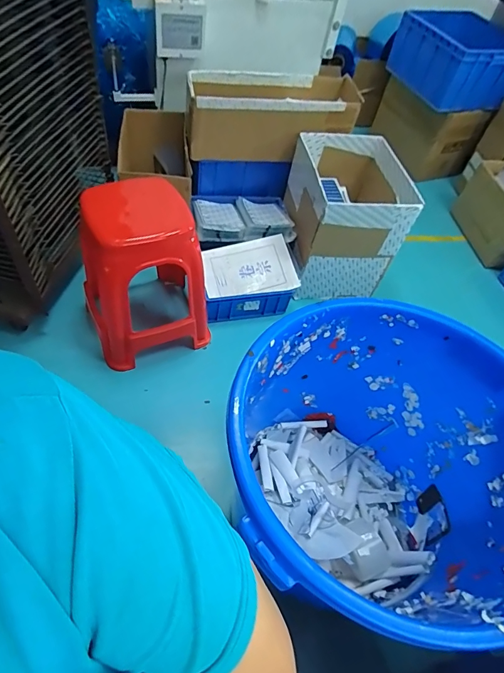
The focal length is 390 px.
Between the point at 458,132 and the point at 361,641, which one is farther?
the point at 458,132

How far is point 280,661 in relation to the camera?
22.6 centimetres

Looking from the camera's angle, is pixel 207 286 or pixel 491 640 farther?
pixel 207 286

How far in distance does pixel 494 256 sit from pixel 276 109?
1.06 metres

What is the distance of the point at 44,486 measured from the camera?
12.3 centimetres

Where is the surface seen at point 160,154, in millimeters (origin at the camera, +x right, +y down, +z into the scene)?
(-382, -730, 1645)

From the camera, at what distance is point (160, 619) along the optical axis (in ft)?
0.54

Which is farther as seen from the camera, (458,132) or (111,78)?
(458,132)

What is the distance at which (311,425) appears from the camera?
1.02 meters

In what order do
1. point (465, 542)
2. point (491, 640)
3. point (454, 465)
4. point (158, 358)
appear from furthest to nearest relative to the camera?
point (158, 358) → point (454, 465) → point (465, 542) → point (491, 640)

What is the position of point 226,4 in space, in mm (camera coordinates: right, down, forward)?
(-96, -1079, 1405)

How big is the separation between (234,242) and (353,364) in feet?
2.49

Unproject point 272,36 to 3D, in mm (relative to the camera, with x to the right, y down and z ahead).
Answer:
(61, -1083, 1570)

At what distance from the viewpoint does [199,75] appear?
4.697 feet

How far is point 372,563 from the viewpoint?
84.8cm

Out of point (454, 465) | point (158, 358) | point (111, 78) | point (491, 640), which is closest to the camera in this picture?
point (491, 640)

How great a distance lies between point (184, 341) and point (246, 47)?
1113 millimetres

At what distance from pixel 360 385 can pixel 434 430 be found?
184 mm

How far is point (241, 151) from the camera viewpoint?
4.865 feet

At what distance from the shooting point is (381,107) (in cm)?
222.1

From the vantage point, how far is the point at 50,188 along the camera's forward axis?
118.8 cm

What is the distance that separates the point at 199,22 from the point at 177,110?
31.4 centimetres

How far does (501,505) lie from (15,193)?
1.30 meters
